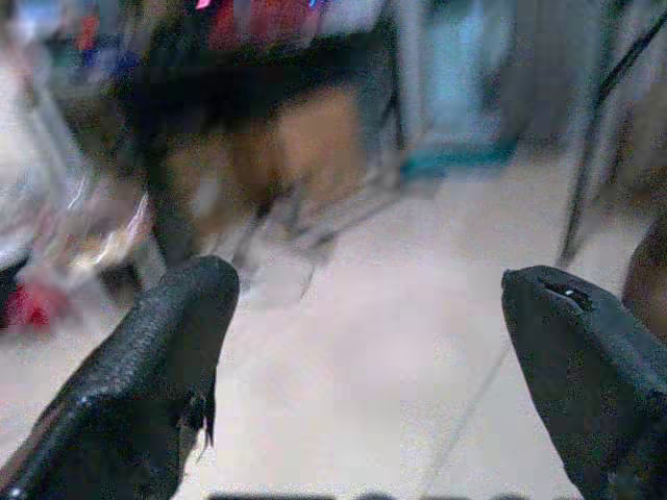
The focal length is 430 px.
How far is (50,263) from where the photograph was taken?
3.639ft

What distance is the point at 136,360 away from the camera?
60mm

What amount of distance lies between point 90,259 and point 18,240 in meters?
0.239

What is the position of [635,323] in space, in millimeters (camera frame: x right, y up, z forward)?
(49, -12, 70)

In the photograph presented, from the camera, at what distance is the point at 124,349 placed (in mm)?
61

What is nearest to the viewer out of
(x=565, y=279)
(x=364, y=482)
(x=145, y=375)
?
(x=145, y=375)

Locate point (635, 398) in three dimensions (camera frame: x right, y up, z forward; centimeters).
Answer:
(4.2, -2.1, 6.0)

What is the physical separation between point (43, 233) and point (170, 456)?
1.271 meters

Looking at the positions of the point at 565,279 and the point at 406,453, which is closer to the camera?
the point at 565,279

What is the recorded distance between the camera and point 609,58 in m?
0.916

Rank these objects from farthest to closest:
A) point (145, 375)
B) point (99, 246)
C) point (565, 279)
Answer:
point (99, 246), point (565, 279), point (145, 375)

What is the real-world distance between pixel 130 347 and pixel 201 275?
0.023 m

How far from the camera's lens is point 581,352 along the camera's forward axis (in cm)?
7.1

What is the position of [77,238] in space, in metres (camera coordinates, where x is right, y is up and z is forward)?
(-0.694, 0.030, 1.109)

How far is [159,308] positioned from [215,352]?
0.86 inches

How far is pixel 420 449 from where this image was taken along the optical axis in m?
0.820

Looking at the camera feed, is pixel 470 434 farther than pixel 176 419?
Yes

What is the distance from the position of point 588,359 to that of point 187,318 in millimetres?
67

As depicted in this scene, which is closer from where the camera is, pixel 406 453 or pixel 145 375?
pixel 145 375

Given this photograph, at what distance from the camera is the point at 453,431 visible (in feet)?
2.754

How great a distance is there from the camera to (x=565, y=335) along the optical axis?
7.5 centimetres

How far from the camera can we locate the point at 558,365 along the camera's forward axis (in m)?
0.077

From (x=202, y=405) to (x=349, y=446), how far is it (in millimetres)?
853
